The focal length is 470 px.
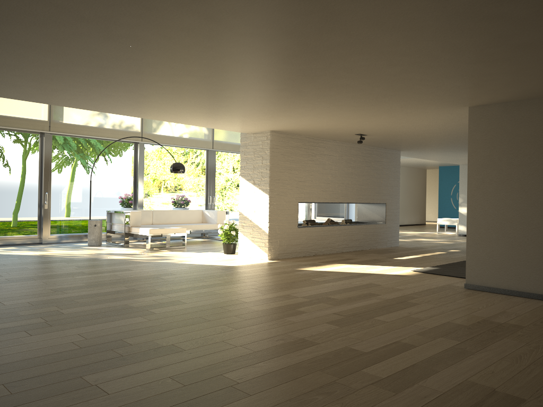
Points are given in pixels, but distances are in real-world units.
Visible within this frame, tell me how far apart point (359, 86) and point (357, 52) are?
3.26 feet

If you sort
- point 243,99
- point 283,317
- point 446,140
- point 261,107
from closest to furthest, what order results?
point 283,317, point 243,99, point 261,107, point 446,140

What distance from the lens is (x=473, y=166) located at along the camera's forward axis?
5.00 meters

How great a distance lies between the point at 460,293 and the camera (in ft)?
15.6

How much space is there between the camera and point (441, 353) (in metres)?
2.88

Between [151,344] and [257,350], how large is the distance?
2.19 feet

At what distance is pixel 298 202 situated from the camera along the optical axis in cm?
751

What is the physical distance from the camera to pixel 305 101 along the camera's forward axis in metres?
4.92

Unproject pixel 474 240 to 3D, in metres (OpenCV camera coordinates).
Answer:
(2.15, 0.46, 4.98)

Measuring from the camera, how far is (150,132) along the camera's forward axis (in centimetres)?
1014

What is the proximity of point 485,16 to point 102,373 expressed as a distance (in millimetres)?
2814

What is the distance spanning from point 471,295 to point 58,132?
758 cm

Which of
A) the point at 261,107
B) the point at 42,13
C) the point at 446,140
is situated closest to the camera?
the point at 42,13

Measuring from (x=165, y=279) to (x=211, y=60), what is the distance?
272cm

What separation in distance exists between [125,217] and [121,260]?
6.34ft

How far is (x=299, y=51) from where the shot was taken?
10.7 ft

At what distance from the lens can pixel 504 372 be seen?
101 inches

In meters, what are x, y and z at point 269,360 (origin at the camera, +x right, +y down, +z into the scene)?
(-0.01, 0.93, 2.69)

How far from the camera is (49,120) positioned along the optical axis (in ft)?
28.6

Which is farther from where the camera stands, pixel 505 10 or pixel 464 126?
pixel 464 126

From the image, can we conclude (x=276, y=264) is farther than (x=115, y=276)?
Yes

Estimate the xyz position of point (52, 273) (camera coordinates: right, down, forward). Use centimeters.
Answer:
(-259, 90, 556)

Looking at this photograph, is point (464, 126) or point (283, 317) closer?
point (283, 317)
